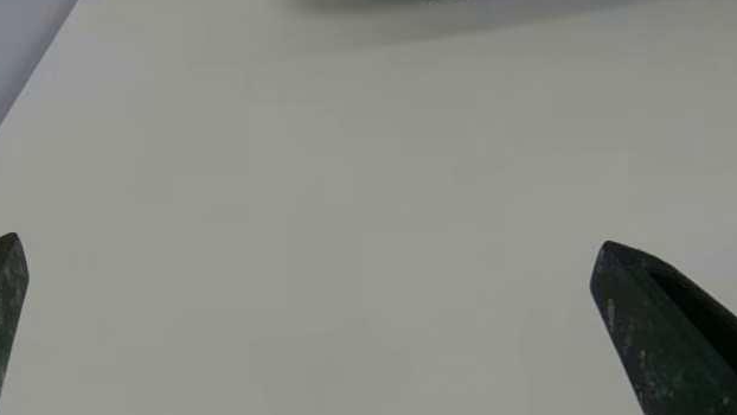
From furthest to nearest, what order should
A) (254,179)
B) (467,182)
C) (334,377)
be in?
1. (254,179)
2. (467,182)
3. (334,377)

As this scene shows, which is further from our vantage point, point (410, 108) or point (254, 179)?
point (410, 108)

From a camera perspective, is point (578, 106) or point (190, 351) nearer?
point (190, 351)

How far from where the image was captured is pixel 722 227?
291 millimetres

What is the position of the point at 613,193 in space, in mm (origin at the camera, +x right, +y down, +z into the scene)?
(92, -4, 313)

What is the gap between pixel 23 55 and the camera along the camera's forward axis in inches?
19.78

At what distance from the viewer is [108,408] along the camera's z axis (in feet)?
0.831

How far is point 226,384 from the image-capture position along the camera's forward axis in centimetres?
25.7

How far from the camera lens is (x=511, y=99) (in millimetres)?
379

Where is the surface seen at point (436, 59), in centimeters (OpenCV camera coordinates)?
(3.4, -7.6, 42.0)

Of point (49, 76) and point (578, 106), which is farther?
point (49, 76)

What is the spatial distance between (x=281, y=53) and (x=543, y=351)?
0.265m

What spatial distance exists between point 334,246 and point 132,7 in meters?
0.333

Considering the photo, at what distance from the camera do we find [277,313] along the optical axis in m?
0.282

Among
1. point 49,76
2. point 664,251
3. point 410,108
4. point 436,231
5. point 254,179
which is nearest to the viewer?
point 664,251

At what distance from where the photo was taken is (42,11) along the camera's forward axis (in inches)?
21.15

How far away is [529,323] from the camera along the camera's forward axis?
265mm

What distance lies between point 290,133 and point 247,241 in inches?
3.26

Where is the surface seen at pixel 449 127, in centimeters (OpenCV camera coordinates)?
(3.6, -3.6, 36.7)

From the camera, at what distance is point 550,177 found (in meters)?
0.326

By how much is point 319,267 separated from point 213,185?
85mm

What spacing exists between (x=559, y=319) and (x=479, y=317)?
0.085 feet

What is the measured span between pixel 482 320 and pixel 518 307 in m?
0.013
